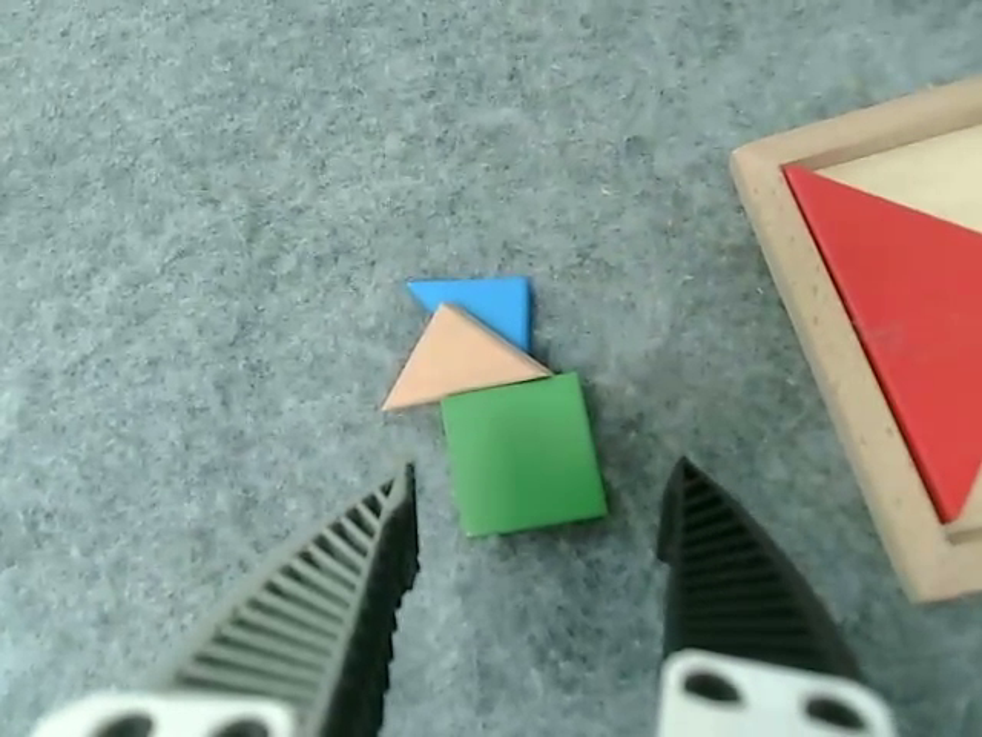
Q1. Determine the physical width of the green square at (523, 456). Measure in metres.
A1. Just about 0.032 m.

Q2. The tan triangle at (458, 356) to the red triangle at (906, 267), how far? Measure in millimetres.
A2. Roughly 102 mm in a straight line.

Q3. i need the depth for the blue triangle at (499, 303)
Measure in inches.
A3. Somewhere near 6.7 in.

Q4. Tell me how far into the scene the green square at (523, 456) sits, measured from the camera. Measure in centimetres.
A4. Depth: 15.1 cm.

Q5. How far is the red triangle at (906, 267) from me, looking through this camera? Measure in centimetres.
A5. It's about 15.6 cm away.

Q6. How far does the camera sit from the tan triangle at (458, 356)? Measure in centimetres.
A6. Looks like 15.9 cm.

